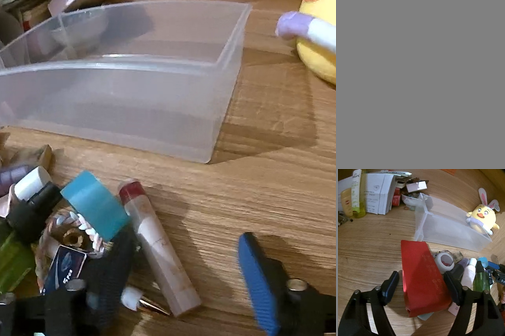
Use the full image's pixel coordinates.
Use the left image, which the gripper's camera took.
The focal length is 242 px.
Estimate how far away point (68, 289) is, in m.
0.067
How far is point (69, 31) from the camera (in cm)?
26.1
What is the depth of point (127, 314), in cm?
10.8
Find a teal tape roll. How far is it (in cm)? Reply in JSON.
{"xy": [94, 205], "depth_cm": 11.2}
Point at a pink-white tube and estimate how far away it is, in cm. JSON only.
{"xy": [159, 251], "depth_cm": 11.5}
